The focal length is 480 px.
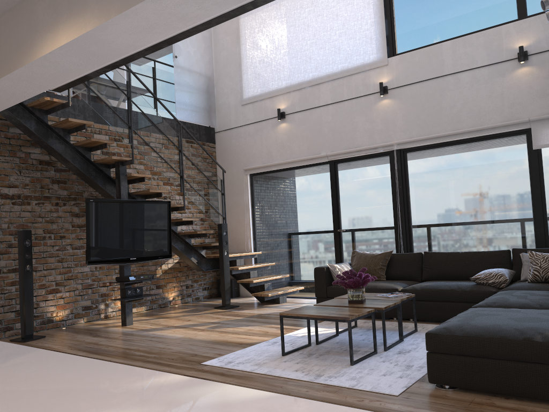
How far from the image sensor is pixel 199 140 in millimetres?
8080

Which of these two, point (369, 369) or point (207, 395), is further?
point (369, 369)

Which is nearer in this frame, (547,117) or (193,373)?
(193,373)

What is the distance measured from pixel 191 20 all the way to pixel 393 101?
428 cm

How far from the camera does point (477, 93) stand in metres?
5.76

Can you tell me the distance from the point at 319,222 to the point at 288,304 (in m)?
1.31

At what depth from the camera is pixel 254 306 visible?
6815 millimetres

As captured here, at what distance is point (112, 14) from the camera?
2.61 metres

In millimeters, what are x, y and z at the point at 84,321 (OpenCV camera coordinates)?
(-2458, 1404, 6166)

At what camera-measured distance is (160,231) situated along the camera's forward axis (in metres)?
6.05

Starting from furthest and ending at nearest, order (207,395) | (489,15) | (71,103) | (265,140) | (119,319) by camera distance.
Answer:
(265,140), (119,319), (489,15), (71,103), (207,395)

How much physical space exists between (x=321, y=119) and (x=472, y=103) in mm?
2131

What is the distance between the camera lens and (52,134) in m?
5.52

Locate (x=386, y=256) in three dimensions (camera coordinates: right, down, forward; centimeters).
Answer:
(137, 53, 584)

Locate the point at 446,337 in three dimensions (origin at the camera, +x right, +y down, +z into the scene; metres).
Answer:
(1.02, 0.74, 2.81)

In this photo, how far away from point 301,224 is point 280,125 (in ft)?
5.25

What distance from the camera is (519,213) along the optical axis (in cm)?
555

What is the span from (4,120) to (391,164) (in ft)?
15.9

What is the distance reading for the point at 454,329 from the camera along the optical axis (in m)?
2.84

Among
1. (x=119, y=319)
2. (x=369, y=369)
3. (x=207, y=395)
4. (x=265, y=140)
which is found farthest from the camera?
(x=265, y=140)

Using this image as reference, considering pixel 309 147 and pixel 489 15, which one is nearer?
pixel 489 15

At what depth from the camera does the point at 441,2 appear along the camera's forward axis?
609 cm

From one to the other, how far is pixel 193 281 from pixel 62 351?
10.7ft
